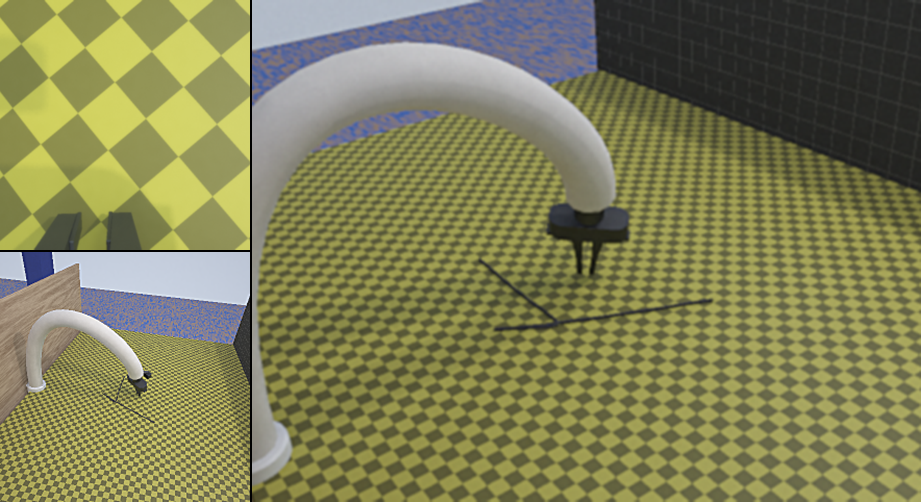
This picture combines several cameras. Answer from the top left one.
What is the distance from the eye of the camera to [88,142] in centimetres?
12.0

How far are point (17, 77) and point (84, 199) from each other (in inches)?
2.22

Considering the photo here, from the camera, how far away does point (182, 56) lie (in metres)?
0.120

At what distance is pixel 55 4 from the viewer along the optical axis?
12.8 centimetres

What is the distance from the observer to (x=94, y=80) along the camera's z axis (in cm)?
12.3

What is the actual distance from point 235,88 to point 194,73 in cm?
1.7

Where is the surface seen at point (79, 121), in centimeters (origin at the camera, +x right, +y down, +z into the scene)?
(-1.8, -0.1, 12.1)

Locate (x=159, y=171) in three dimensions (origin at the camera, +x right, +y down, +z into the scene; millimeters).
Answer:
(13, 18, 116)

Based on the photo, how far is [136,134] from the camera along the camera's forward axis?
0.118m

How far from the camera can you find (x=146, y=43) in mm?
122

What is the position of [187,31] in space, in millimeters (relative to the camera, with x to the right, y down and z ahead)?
(25, -37, 121)

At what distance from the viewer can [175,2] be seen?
0.123m

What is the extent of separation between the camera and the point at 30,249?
0.117 metres

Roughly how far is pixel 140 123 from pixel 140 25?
0.129ft

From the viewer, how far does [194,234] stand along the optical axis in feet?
0.367
